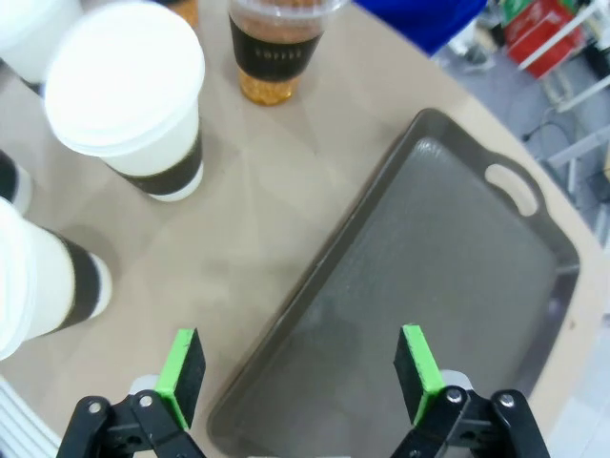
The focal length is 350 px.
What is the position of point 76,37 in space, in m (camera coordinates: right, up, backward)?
(-0.120, 0.104, -0.131)

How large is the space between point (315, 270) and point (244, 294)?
6.5cm

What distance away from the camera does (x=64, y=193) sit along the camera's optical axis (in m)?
0.274

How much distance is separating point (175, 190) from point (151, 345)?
0.136m

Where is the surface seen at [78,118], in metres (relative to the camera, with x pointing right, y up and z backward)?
(-0.105, 0.055, -0.130)

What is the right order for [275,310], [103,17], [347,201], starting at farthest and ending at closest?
[347,201] > [275,310] > [103,17]

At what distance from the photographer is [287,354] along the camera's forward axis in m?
0.290

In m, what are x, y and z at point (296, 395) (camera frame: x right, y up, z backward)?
(-0.008, -0.140, -0.286)

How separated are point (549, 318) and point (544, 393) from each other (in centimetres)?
10.3

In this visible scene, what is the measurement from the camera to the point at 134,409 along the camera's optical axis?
0.276 ft

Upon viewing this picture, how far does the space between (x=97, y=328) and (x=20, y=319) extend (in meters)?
0.160

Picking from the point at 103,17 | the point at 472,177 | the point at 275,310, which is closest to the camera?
the point at 103,17

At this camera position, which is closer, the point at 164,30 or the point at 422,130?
the point at 164,30

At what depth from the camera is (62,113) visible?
0.129m

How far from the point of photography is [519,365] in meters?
0.331

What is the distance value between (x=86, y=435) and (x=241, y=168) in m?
0.266

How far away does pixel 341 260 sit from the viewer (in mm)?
310

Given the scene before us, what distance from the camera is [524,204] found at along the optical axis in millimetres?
362

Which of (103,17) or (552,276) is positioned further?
(552,276)

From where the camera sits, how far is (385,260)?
31.9 cm

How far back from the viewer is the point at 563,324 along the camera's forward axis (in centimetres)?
35.4

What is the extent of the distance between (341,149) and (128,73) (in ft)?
0.748

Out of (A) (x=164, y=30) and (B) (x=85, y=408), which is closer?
(B) (x=85, y=408)
